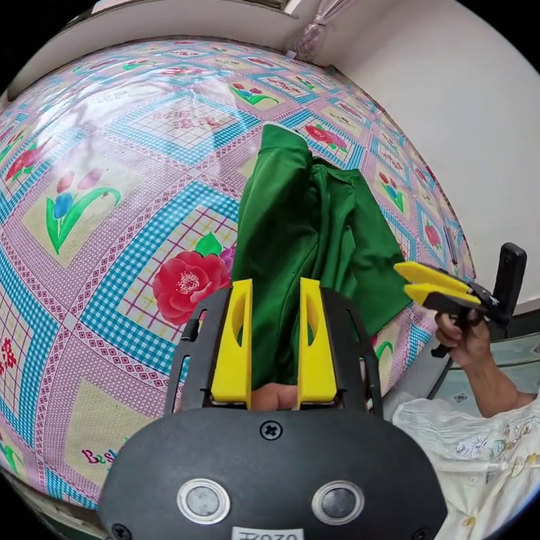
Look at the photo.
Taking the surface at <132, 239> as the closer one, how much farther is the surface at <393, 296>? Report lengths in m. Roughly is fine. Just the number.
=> 0.14
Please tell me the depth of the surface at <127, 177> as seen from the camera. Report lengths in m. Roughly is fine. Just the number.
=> 0.24
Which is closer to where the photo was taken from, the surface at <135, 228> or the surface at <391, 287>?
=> surface at <135, 228>
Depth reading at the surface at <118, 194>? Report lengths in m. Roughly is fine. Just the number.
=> 0.23
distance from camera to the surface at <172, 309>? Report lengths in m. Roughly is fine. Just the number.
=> 0.21
